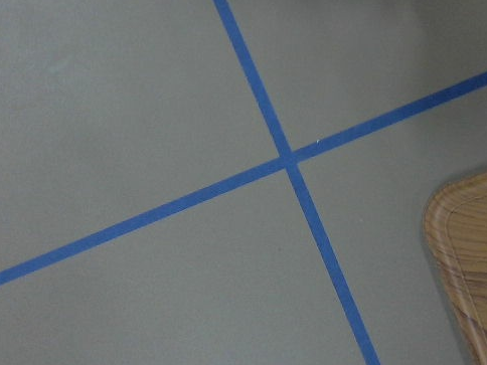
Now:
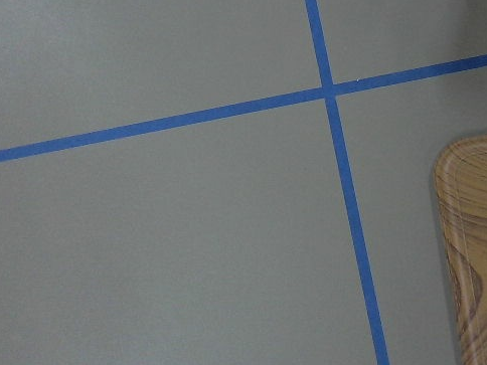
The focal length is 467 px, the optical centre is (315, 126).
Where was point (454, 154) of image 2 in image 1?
[441, 206]
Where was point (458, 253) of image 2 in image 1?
[468, 319]
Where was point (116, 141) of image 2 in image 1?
[73, 258]
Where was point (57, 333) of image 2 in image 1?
out of view
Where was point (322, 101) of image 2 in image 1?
[283, 171]
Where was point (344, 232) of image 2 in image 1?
[337, 313]
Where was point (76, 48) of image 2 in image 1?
[13, 167]
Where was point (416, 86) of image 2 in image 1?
[384, 136]
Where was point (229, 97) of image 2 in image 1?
[182, 187]
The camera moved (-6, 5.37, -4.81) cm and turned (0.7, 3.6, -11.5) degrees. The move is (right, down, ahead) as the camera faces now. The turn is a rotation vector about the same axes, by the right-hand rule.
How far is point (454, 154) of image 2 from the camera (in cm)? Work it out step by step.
In image 1: (441, 206)
Lens distortion: small
With the camera's turn undone = (441, 206) rotated by (-0.7, -3.6, 11.5) degrees = (392, 231)
Disparity in y = 231 - 154 = 77 px
Pixels from centre = 231 - 126 = 105 px
Depth = (focal length × move down - pixels from centre × move ahead) / disparity = (467 × 5.37 - 105 × (-4.81)) / 77 = (2507.79 - (-505.05)) / 77 = 3012.84 / 77 = 39.1 cm
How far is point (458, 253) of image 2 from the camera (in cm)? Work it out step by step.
In image 1: (468, 319)
Lens distortion: small
With the camera's turn undone = (468, 319) rotated by (-0.7, -3.6, 11.5) degrees = (396, 346)
Disparity in y = 346 - 253 = 93 px
Pixels from centre = 346 - 126 = 220 px
Depth = (focal length × move down - pixels from centre × move ahead) / disparity = (467 × 5.37 - 220 × (-4.81)) / 93 = (2507.79 - (-1058.2)) / 93 = 3565.99 / 93 = 38.3 cm
